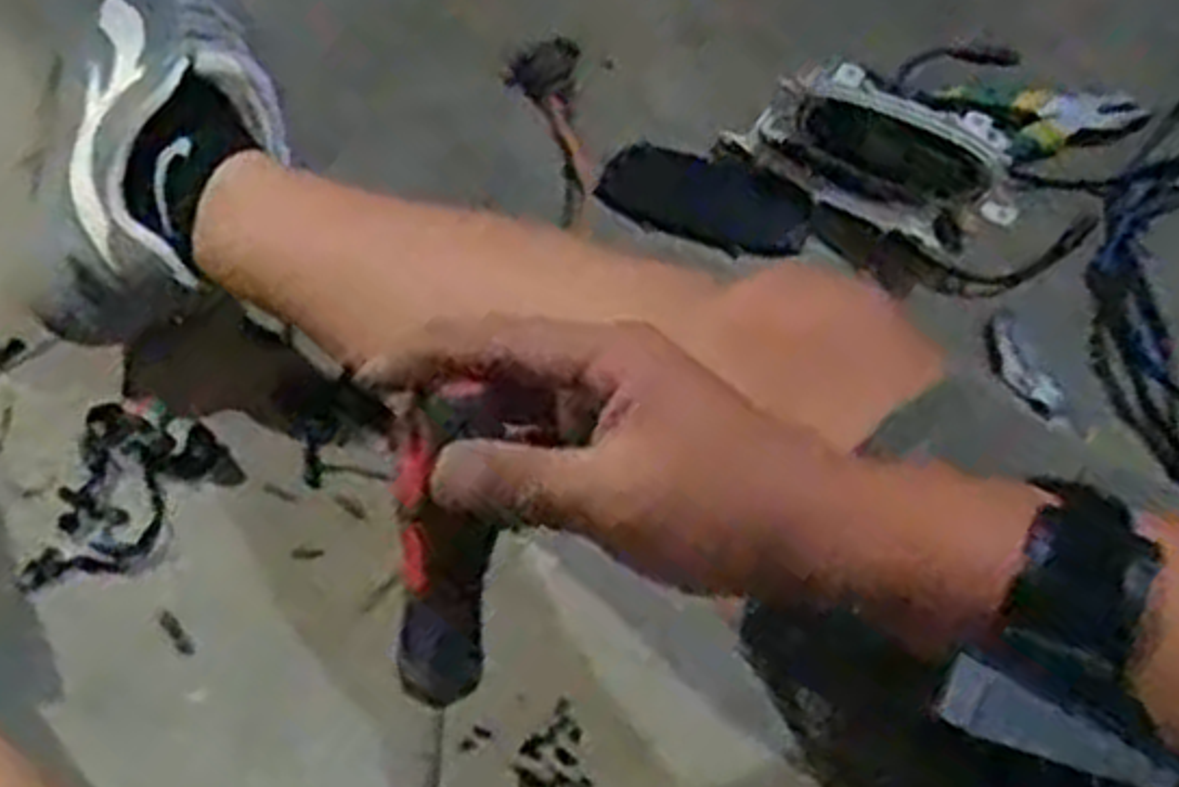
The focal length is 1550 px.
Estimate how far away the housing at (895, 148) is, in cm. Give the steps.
Opposite edges: (769, 101), (1012, 218)
Physical size ≈ 16.2 cm
Size in pixels = √((1012 − 769)² + (218 − 101)²) = 270 px
Depth = focal length × physical size / size in pixels = 1550 × 16.2 / 270 = 93.0 cm
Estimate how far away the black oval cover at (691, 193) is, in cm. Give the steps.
Opposite edges: (603, 165), (812, 230)
Physical size ≈ 13.4 cm
Size in pixels = √((812 − 603)² + (230 − 165)²) = 219 px
Depth = focal length × physical size / size in pixels = 1550 × 13.4 / 219 = 94.8 cm
